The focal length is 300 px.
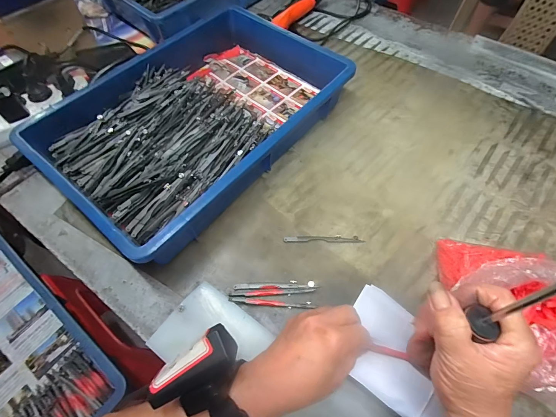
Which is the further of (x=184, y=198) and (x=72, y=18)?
(x=72, y=18)

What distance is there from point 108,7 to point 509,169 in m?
0.863

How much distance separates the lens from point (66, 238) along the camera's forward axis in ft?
1.338

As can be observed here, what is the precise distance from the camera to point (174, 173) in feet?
1.291

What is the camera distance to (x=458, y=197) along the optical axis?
0.437 meters

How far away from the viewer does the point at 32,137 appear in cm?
40.7

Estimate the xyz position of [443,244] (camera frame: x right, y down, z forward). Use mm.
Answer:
(220, 48, 390)

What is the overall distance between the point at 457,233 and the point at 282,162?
27.2 centimetres

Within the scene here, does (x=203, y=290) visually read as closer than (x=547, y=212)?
Yes

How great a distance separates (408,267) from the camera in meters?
0.386

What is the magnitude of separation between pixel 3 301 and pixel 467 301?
70.3 cm

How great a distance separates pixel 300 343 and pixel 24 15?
2.183ft

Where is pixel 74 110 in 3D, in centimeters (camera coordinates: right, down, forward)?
(-30.4, -14.6, 44.7)

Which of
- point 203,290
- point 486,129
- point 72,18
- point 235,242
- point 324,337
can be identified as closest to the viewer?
point 324,337

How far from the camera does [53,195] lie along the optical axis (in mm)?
437

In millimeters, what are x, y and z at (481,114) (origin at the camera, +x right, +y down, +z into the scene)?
(352, -162, 510)

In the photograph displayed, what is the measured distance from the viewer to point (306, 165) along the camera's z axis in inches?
18.59

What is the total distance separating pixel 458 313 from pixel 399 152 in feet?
1.094

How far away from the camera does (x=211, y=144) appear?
0.425 meters

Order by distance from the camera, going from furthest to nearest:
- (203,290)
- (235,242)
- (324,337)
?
(235,242), (203,290), (324,337)

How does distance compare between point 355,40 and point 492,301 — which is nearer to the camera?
point 492,301

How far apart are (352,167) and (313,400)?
13.00 inches

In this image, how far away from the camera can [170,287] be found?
1.222ft
